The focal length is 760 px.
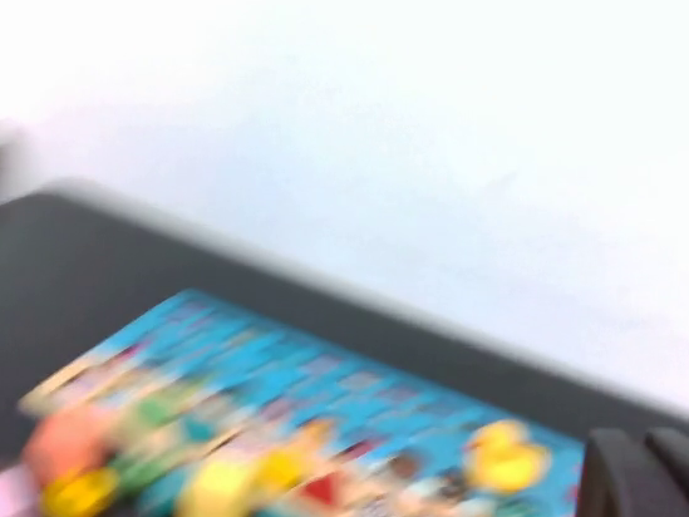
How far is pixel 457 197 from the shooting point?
62.7cm

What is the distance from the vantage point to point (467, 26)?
57.2 centimetres

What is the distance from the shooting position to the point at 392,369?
1.948 feet

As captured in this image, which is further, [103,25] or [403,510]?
[103,25]

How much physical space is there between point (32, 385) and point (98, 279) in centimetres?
14.8

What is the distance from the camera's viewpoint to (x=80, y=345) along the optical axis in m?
0.588

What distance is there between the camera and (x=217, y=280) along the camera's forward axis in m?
0.690

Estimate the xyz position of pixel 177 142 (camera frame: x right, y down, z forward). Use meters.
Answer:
(-0.167, -0.116, 0.759)

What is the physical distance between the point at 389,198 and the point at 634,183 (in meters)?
0.199

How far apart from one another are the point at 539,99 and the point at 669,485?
504 mm

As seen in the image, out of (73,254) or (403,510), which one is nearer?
(403,510)

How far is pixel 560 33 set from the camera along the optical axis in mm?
541

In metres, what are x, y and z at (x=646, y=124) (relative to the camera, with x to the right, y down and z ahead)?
(0.208, -0.092, 0.535)

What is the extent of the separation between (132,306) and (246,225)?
0.161 metres

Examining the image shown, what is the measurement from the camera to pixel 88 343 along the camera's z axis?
59.2 centimetres

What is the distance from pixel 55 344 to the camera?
587 millimetres

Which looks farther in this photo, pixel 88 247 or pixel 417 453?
pixel 88 247
